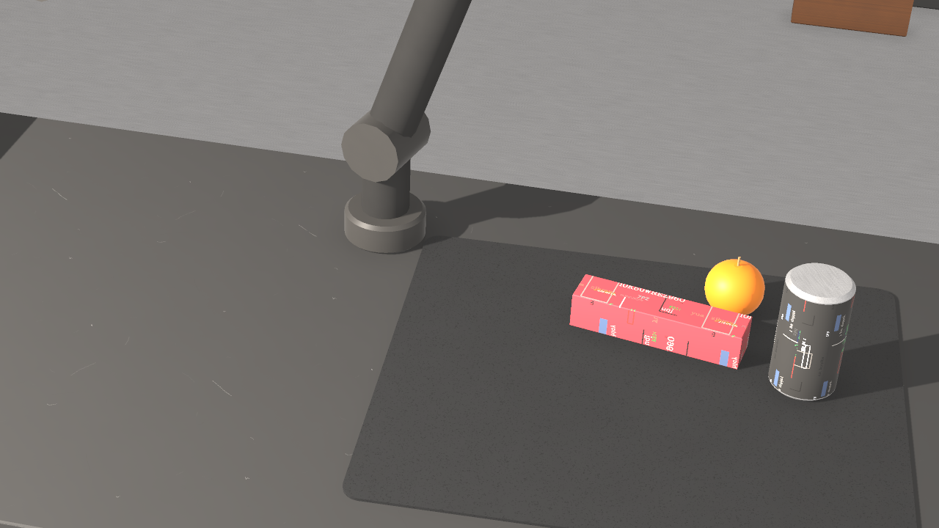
- Depth of the box at pixel (661, 321) from the viewer? Measure in feet. Number only.
= 5.4
- How far does the camera sit from pixel (313, 97)? Measure in feet. Number only.
= 12.3
- camera to the can at pixel (811, 331) distance pls
Measure in feet. Number only.
= 5.1
- Is pixel (681, 202) at less than 30 feet from the camera?
= Yes.
- For this image, determine the depth of pixel (402, 172). Measure in feet. Number only.
= 5.7
- Checking: how far is pixel (403, 193) from my camera right now? Measure in feet. Number only.
= 5.8
- the depth at pixel (409, 194)? Measure in feet. Number only.
= 5.9
- Not the pixel distance, the real one: how far is the box at pixel (661, 321) from the can at pixel (811, 331)? Measure in feet. Number only.
= 0.5
